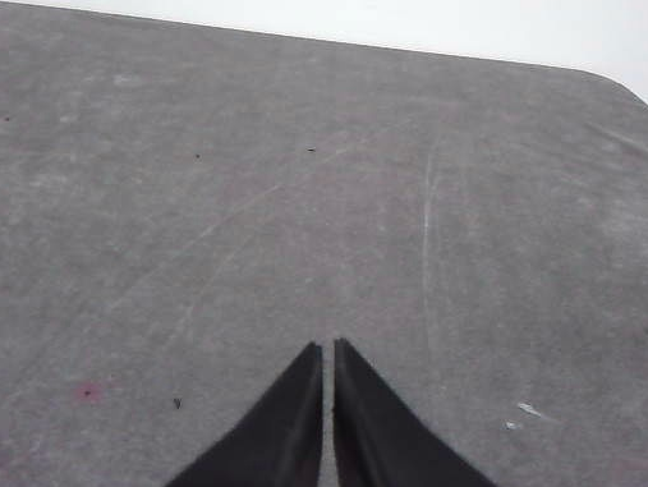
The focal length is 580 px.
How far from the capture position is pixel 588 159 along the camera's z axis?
501mm

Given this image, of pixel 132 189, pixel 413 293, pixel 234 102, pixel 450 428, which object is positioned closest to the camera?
pixel 450 428

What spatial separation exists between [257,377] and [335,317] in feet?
0.185

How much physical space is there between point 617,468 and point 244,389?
0.533ft

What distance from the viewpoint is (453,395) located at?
0.269m

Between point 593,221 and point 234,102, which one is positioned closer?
point 593,221

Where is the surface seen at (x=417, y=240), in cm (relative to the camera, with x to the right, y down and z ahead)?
(5.9, -0.2, 36.7)

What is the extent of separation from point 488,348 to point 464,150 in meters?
0.232

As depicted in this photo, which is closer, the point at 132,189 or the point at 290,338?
the point at 290,338

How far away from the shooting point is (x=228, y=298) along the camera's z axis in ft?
0.990

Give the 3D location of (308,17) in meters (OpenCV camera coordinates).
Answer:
(-0.018, -0.265, 0.669)

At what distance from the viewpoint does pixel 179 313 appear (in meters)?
0.289

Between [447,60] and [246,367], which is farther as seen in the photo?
[447,60]

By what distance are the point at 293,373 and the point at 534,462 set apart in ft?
0.586

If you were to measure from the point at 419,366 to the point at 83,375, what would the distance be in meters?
0.152

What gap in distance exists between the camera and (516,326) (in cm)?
31.3

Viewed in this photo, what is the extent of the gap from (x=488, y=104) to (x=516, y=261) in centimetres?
27.1

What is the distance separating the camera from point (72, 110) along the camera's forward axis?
0.453m

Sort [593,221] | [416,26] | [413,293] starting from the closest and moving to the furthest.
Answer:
1. [413,293]
2. [593,221]
3. [416,26]

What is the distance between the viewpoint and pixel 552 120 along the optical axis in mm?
566

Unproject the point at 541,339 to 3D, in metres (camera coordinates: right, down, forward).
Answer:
(0.114, 0.050, 0.307)

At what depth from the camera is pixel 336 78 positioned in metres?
0.585

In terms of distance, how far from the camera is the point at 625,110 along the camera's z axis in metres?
0.619
